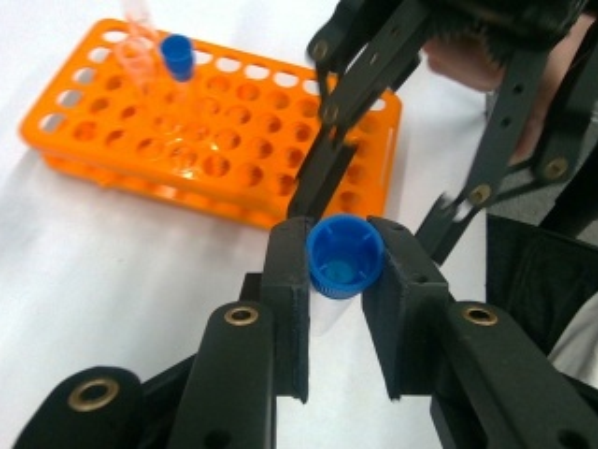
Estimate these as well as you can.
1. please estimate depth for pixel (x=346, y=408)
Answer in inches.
9.8 inches
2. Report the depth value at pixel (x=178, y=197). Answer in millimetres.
280 millimetres
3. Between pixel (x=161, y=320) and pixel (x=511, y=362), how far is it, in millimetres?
239 millimetres
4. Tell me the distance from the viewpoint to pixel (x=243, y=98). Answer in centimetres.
30.1 centimetres
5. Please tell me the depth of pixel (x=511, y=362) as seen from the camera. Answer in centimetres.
6.0 centimetres
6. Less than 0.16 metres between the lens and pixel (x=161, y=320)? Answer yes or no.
no
